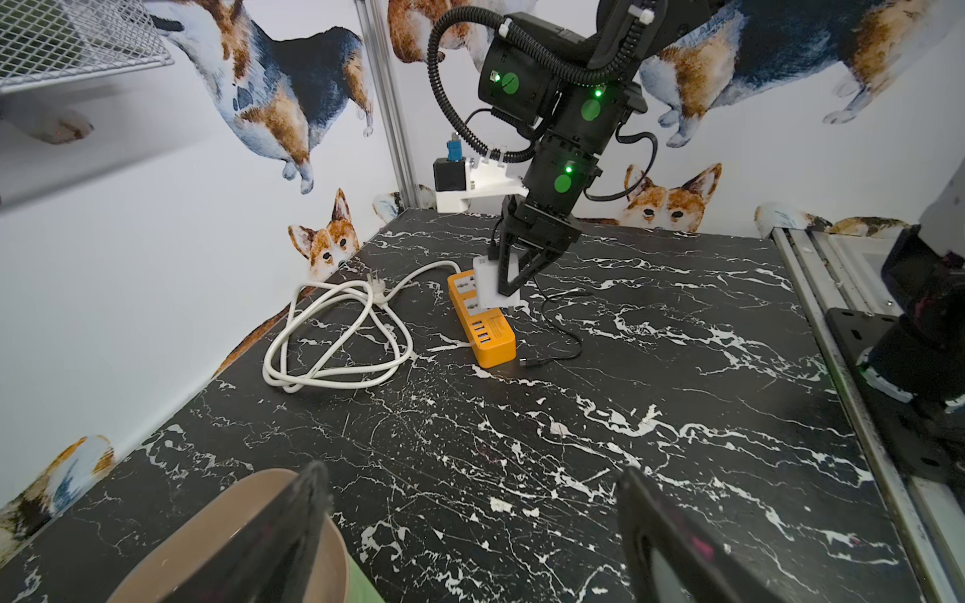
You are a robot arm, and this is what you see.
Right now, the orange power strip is 32.6 centimetres from the gripper tips.
